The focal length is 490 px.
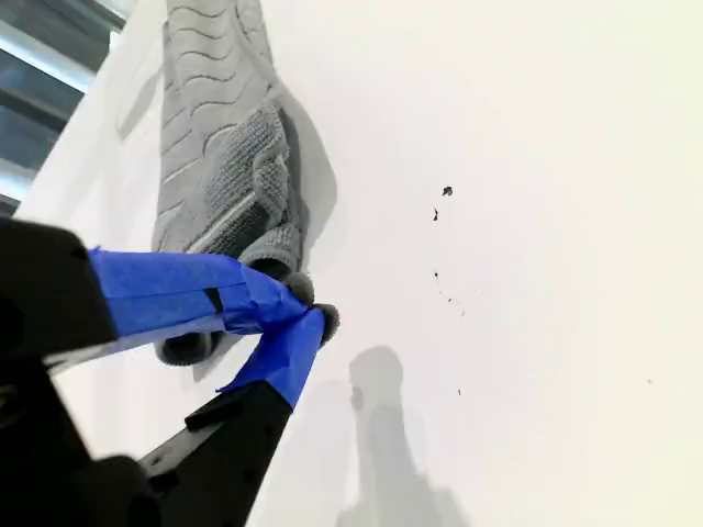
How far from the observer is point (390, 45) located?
0.619ft

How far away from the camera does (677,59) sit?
0.361ft

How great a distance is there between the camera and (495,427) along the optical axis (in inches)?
4.69

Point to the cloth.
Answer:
(221, 143)

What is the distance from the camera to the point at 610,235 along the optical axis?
0.370 ft

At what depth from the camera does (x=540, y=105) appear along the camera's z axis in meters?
0.132

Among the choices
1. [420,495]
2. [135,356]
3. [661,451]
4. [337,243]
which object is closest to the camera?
[661,451]

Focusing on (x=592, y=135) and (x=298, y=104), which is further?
(x=298, y=104)

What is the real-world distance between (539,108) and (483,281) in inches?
1.90

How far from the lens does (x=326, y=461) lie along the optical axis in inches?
6.02

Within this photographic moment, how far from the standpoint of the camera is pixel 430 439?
0.428 ft

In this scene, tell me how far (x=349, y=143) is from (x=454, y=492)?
0.125m

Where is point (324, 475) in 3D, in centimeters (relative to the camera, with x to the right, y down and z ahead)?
(-0.9, 6.5, 15.2)

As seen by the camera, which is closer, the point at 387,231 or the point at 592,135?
the point at 592,135

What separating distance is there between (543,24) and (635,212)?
66 millimetres

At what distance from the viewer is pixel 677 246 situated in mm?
102

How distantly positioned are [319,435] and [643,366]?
0.097m

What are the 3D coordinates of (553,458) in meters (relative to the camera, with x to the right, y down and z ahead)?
(0.043, 0.042, 0.108)
